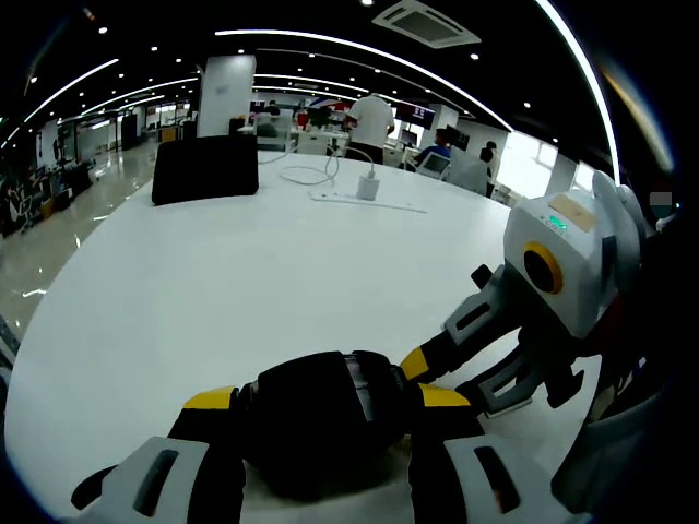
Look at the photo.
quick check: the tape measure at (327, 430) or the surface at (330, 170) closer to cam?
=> tape measure at (327, 430)
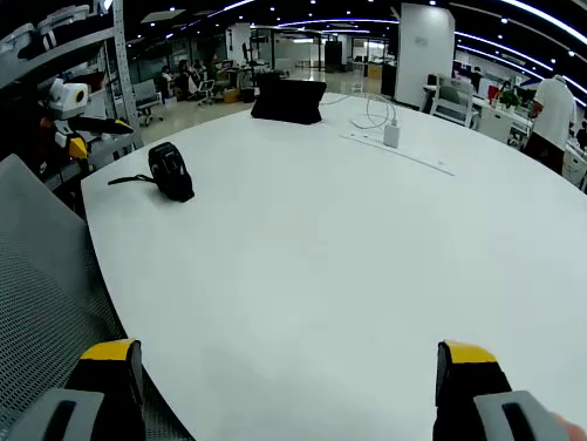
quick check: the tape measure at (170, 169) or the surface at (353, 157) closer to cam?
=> tape measure at (170, 169)
